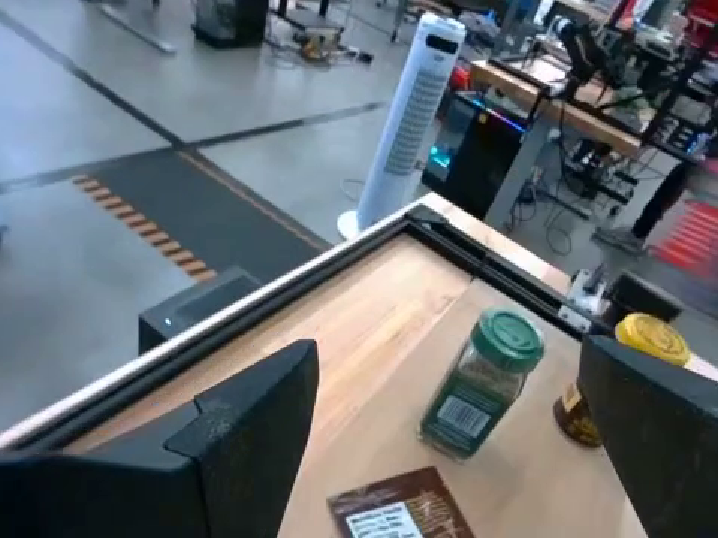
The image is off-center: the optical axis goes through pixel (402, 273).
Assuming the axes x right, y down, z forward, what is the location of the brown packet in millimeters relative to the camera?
1, 143, 294

